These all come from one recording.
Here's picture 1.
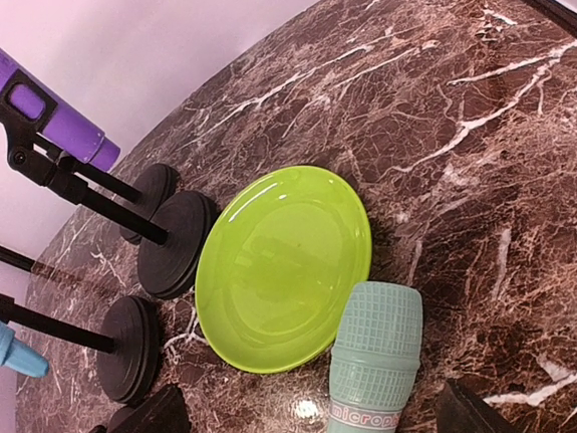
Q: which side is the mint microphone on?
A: right
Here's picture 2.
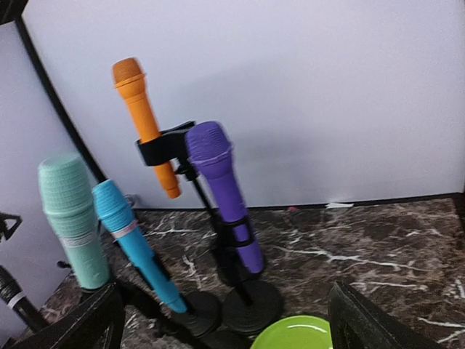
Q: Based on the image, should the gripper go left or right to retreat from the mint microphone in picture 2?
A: right
